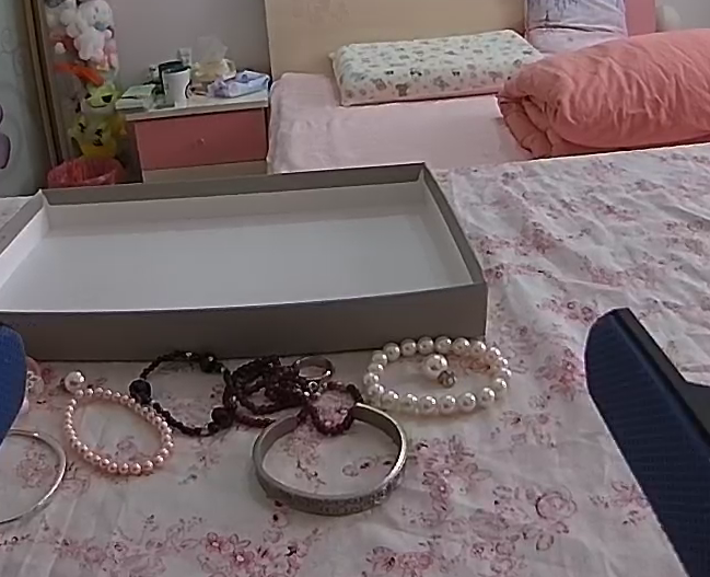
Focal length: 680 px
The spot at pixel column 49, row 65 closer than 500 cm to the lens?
yes
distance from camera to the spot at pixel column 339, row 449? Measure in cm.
about 30.6 cm
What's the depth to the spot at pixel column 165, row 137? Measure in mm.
about 2096 mm
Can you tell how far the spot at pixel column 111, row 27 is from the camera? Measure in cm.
about 212.2 cm
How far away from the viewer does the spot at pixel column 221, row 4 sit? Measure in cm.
about 223.1 cm
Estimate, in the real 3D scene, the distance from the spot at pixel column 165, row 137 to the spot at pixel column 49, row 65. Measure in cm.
about 59.2 cm
